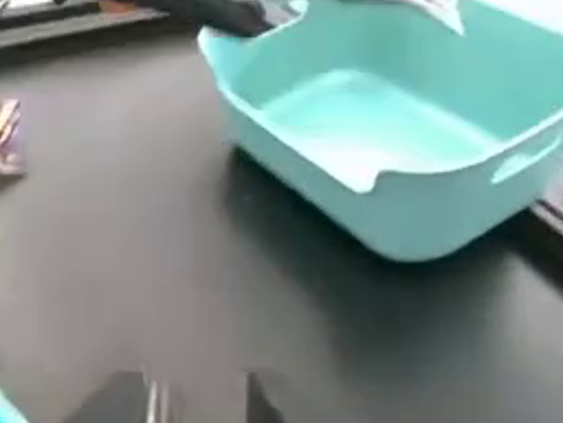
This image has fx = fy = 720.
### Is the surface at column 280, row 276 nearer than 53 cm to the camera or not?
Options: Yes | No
Yes

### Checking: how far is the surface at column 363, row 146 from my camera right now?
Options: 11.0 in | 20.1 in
20.1 in

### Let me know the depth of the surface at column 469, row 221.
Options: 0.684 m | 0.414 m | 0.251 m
0.414 m

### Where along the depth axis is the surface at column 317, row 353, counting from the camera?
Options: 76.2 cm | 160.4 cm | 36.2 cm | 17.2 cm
36.2 cm

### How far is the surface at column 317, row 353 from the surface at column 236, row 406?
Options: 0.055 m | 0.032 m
0.055 m

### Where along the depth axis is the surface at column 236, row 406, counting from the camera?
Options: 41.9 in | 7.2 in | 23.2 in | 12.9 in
12.9 in

